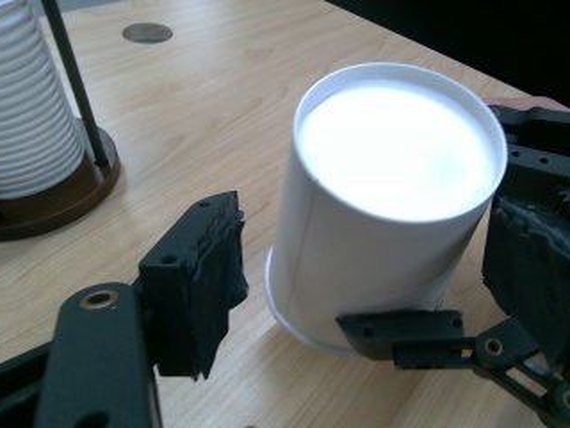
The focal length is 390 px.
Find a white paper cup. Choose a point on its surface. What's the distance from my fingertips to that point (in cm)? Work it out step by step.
Where the fingertips would meet: at (360, 221), depth: about 11.2 cm
White paper cup: at (398, 157), depth: about 11.2 cm
Ahead = object depth - fingertip depth = 11.2 - 11.2 = 0.0 cm
Right of the fingertips: about 1.1 cm
Down from the fingertips: about -1.8 cm
Straight-line distance = sqrt(ahead^2 + right^2 + down^2) = sqrt(0.0^2 + 1.1^2 + (-1.8)^2) = 2.1 cm
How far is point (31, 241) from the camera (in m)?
0.216
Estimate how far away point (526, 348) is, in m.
0.113
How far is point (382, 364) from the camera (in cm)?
19.7
